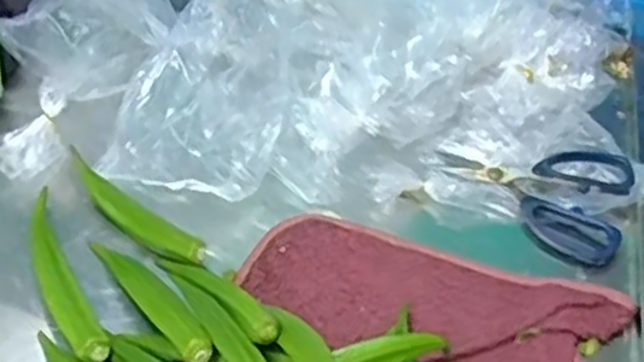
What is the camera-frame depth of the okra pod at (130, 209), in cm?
61.9
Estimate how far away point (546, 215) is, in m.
0.662
